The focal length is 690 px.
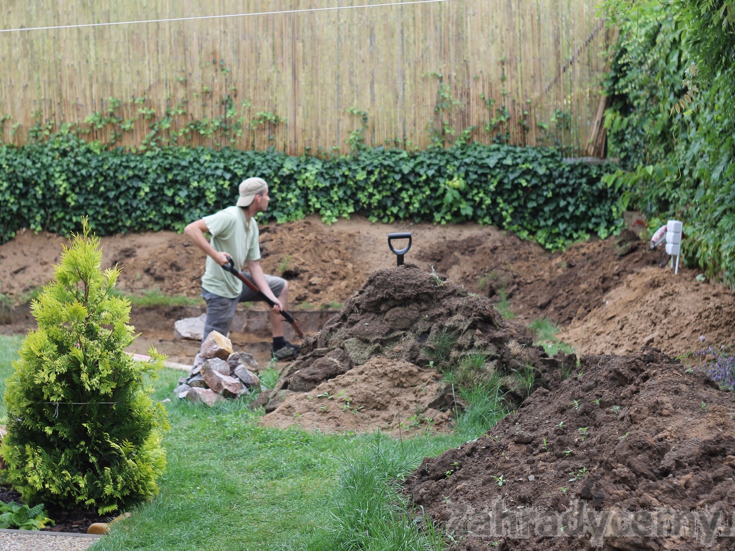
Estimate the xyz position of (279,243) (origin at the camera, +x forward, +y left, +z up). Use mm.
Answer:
(10796, 1374, 490)

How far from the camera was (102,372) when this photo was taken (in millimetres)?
3743

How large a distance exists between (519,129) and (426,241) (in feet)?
8.07

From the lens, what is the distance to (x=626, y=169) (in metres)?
10.1

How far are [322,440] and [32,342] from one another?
1.95 meters

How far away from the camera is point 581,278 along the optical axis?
28.8ft

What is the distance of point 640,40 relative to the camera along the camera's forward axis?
7926 millimetres

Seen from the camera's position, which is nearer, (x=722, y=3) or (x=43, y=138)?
(x=722, y=3)

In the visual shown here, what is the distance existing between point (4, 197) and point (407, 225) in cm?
677

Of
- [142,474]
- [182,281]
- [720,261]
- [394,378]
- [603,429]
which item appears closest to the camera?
[603,429]

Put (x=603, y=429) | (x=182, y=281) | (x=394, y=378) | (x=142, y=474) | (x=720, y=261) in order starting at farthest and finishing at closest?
(x=182, y=281), (x=720, y=261), (x=394, y=378), (x=142, y=474), (x=603, y=429)

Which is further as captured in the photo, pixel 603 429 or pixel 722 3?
pixel 722 3

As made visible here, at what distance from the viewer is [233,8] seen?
11767 millimetres

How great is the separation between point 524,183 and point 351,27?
3862 mm

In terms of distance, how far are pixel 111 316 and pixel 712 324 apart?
16.0 feet

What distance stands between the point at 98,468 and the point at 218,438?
130 centimetres

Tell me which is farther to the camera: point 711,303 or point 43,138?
point 43,138

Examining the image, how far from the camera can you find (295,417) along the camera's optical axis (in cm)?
517

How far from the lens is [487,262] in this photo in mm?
10207

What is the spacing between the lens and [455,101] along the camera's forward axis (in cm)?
1139

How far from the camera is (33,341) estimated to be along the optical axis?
12.1ft

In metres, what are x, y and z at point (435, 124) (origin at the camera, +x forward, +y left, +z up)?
(11.47, -1.12, 2.49)

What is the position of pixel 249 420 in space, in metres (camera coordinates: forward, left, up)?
(5.32, 0.91, -1.11)
